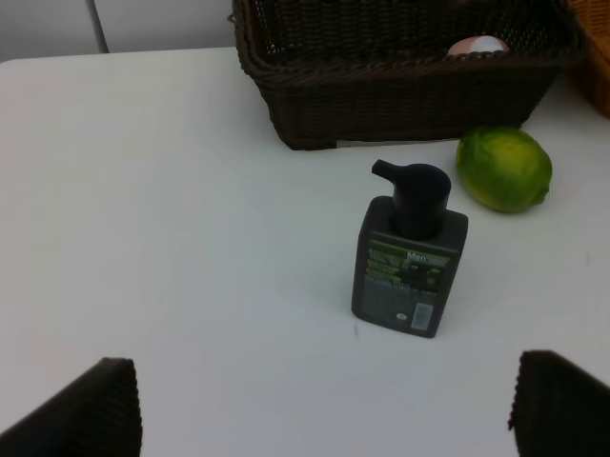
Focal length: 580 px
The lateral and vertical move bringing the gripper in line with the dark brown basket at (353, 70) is 3.2 cm right and 1.4 cm up.
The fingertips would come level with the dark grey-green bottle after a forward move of 21.4 cm.
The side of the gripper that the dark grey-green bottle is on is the right.
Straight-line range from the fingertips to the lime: 37.7 cm.
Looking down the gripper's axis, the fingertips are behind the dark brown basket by 36.8 cm.
